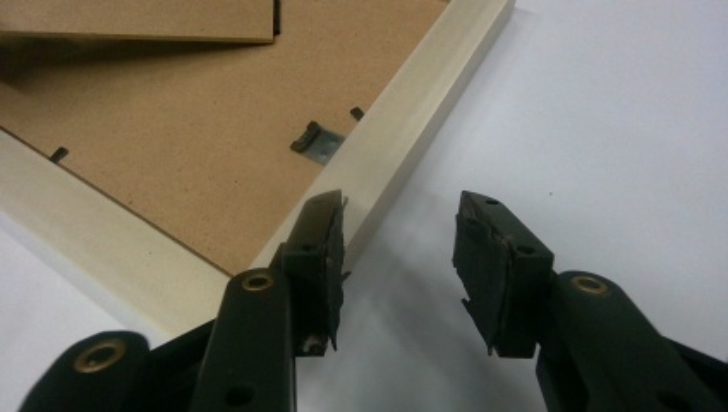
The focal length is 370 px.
In camera coordinates, the surface at (x=488, y=121) has a depth of 15.9 cm.
In camera coordinates, the surface at (x=280, y=95) has a depth of 16.0 cm.
In camera coordinates, the surface at (x=175, y=251) has a depth of 10.5 cm.
